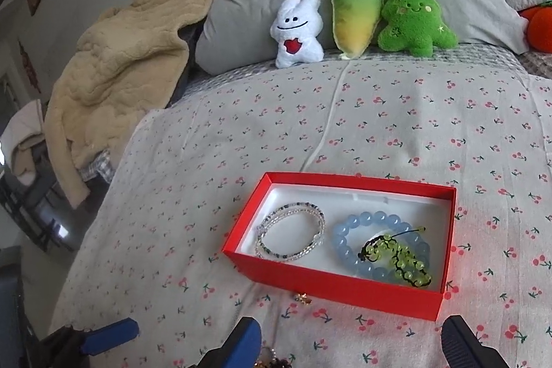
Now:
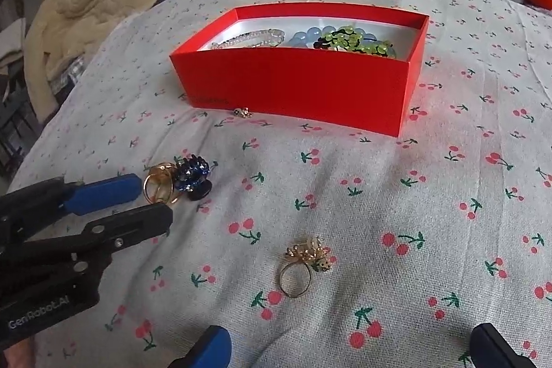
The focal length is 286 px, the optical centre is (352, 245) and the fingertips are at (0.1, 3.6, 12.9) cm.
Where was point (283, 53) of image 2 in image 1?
[335, 278]
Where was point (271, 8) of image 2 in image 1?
[303, 175]
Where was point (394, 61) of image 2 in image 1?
[431, 290]
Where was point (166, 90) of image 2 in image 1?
[218, 255]
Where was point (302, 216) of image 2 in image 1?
out of view
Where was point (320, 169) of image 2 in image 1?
out of view
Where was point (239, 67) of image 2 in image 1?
[295, 275]
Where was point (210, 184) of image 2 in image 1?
out of view
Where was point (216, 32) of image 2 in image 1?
[256, 206]
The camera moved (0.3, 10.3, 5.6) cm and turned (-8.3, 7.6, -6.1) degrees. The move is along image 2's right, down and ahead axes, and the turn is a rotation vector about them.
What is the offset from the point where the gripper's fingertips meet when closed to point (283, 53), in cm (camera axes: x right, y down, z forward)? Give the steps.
Match in image 1: (335, 278)
Lens distortion: too large to triangulate
Depth by eye ≈ 13.4 cm
Right of the camera ≈ -3.9 cm
Down from the camera ≈ -11.1 cm
Offset = (right, down, depth) - fingertips = (-3.9, -11.1, 13.4) - (0.1, 3.6, 12.9) = (-4.0, -14.7, 0.5) cm
Between the fingers? no
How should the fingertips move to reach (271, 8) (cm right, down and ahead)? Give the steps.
Match in image 1: (303, 175)
Lens distortion: too large to triangulate
Depth by eye ≈ 17.7 cm
Right of the camera ≈ -7.0 cm
Down from the camera ≈ -20.7 cm
Offset = (right, down, depth) - fingertips = (-7.0, -20.7, 17.7) - (0.1, 3.6, 12.9) = (-7.1, -24.3, 4.8) cm
Between the fingers? no
